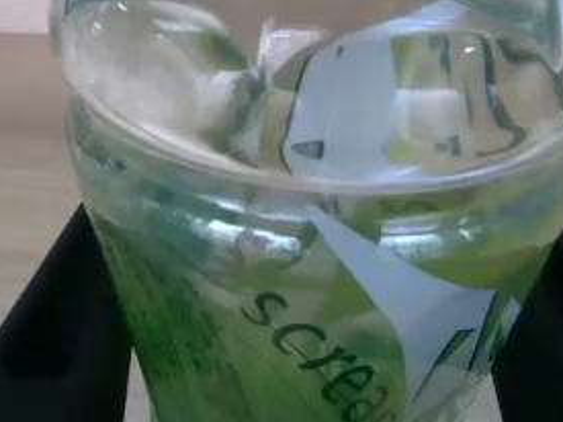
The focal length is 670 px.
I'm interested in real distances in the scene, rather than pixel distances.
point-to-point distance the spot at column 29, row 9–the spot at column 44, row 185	197 millimeters
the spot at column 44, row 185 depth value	354 millimeters
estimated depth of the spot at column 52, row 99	423 millimeters
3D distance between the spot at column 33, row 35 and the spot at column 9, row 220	218 millimeters
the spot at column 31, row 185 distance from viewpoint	355 millimeters
